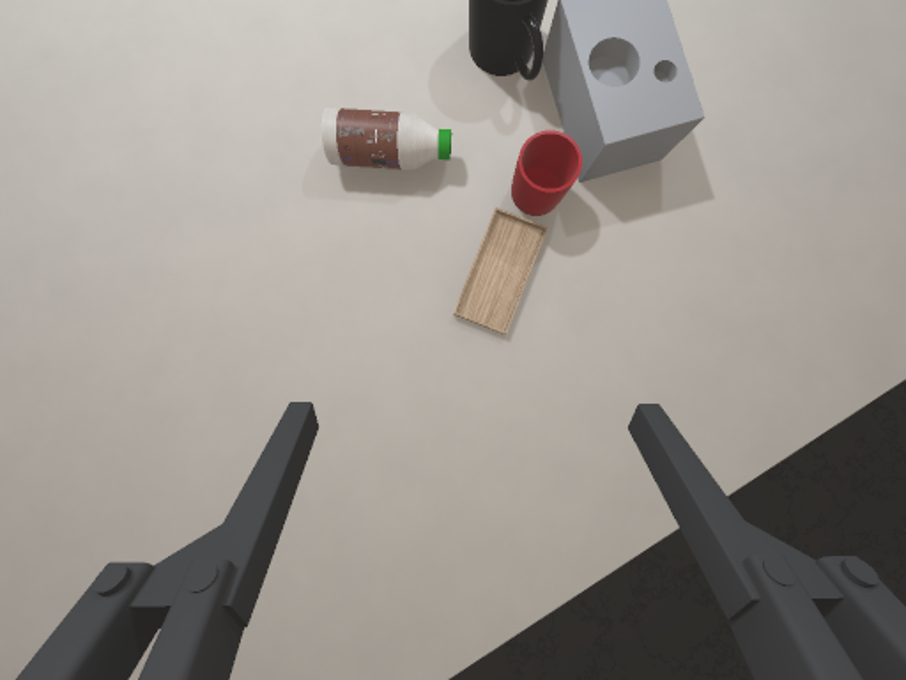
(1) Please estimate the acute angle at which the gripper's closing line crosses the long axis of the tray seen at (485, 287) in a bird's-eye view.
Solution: about 69 deg
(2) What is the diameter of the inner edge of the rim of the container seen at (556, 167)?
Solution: about 0.056 m
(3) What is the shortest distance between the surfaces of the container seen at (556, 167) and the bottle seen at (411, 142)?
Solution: about 0.073 m
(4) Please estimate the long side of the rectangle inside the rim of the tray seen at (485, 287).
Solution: about 0.126 m
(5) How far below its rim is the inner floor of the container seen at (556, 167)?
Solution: about 0.062 m
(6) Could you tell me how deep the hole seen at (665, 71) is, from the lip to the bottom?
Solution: about 0.014 m
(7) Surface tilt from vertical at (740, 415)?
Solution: about 90 deg
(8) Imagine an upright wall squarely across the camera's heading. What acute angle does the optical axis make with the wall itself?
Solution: about 3 deg
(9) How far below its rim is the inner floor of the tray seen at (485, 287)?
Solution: about 0.008 m
